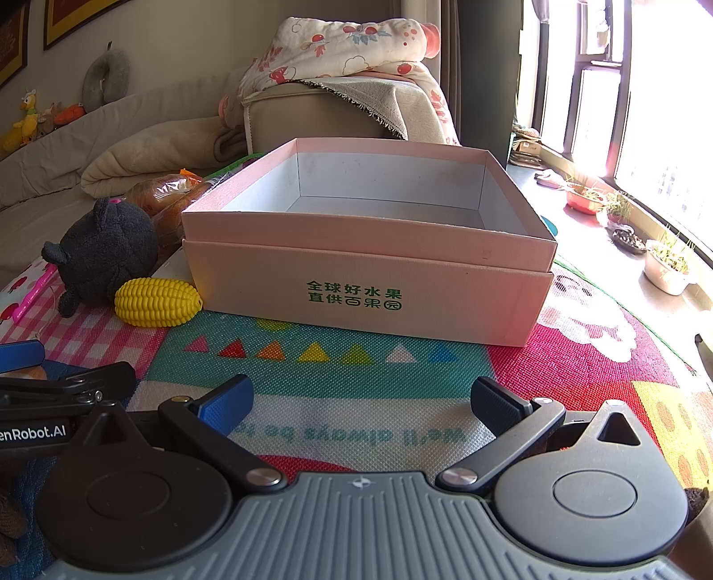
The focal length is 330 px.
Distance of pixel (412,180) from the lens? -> 30.9 centimeters
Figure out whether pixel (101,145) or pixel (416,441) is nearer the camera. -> pixel (416,441)
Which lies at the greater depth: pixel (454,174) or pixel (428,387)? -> pixel (454,174)
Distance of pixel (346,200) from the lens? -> 32.8 centimeters
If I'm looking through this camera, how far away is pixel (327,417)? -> 14.0 centimeters
